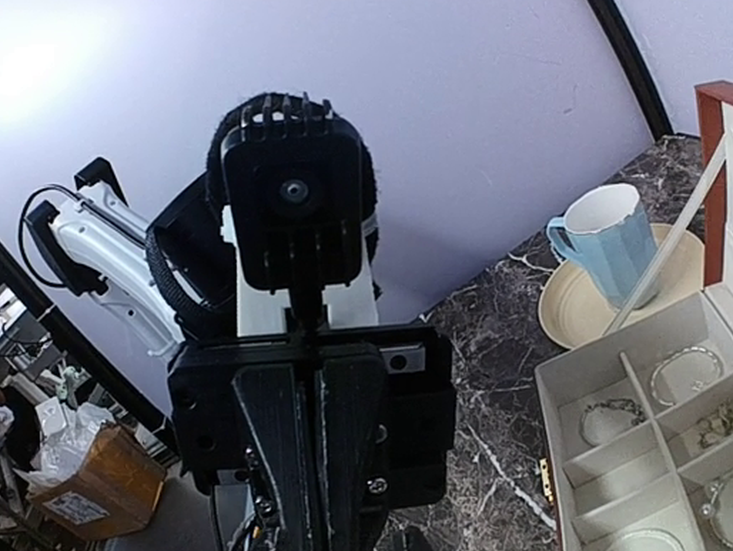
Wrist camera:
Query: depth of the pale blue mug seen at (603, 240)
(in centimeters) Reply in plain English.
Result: From where the picture was taken, the pale blue mug seen at (603, 240) is about 41.1cm away.
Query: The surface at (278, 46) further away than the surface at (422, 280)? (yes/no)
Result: no
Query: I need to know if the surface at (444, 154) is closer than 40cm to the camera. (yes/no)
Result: no
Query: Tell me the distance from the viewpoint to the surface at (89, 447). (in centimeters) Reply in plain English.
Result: The image puts the surface at (89, 447) at a depth of 66.0cm.
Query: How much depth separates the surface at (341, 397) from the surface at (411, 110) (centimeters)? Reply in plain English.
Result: Subtracting the depth of the surface at (341, 397) from that of the surface at (411, 110) gives 53.8cm.
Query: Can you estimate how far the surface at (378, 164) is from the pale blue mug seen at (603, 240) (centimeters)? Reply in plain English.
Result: A straight line from the pale blue mug seen at (603, 240) to the surface at (378, 164) would be 36.6cm long.
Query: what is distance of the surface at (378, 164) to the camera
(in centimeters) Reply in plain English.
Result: The estimated depth of the surface at (378, 164) from the camera is 69.2cm.
